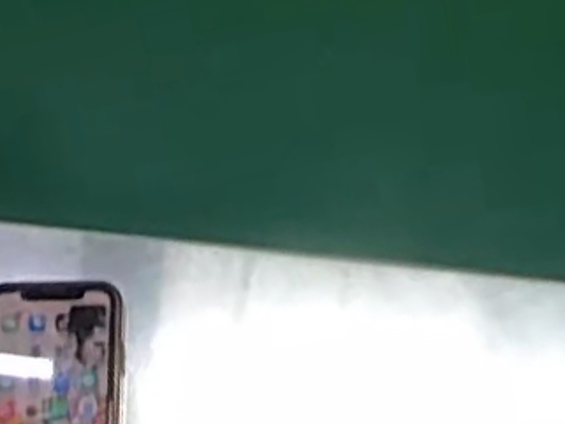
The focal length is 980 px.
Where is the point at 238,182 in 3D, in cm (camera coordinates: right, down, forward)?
(-3.3, -2.3, 74.4)

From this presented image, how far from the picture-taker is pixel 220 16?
734mm

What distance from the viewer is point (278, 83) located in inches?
29.41

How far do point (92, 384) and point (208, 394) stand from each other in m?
0.068

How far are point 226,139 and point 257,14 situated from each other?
9.6cm

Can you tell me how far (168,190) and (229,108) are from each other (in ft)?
0.257

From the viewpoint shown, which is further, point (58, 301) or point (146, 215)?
point (146, 215)

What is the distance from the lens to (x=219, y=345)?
0.567 m

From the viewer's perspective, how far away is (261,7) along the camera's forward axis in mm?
738

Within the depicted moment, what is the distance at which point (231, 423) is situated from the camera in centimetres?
55.5

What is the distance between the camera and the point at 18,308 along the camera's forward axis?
0.542m

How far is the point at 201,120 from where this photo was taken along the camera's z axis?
2.404 ft

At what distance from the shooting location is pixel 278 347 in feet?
1.868

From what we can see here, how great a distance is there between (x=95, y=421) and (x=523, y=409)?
246mm

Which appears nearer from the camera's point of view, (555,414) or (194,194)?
(555,414)

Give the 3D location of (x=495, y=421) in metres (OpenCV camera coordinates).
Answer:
(0.125, 0.123, 0.567)

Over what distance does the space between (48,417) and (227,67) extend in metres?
0.318

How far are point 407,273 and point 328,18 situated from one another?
0.250m

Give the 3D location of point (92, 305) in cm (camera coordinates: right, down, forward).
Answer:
(-10.7, 5.2, 54.5)

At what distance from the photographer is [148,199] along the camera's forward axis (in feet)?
2.363

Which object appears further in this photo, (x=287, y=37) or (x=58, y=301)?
(x=287, y=37)
